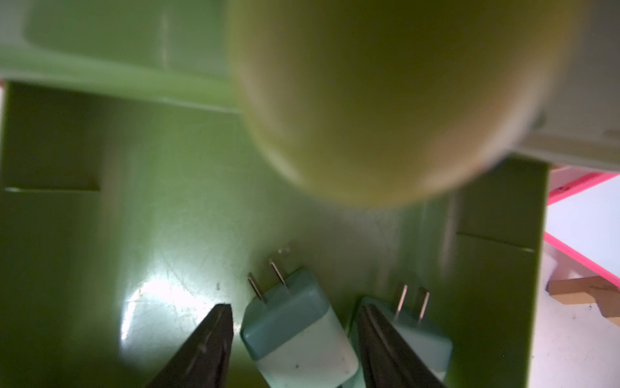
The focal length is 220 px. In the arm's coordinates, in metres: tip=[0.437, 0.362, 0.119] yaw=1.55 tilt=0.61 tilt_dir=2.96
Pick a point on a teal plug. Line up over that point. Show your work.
Teal plug: pixel (294, 332)
Going straight down, the gripper lands at: (302, 316)
Gap right in the picture ~ -0.003 m
Gap up in the picture ~ -0.007 m
Picture right, in the arm's axes = (cos(yaw), sin(yaw)) = (cos(1.55), sin(1.55)) = (0.021, 1.000)
Picture up, in the arm's axes = (-sin(yaw), cos(yaw)) = (-1.000, 0.021)
Move = gap right * picture right + gap up * picture up = -0.003 * (0.021, 1.000) + (-0.007) * (-1.000, 0.021) = (0.007, -0.003) m
Target = tip + move = (0.437, 0.362) + (0.007, -0.003) = (0.444, 0.359) m
Length of the move = sqrt(0.007**2 + (-0.003)**2) = 0.008 m
Lined up to begin with (within 0.02 m)? 0.008 < 0.02, so yes
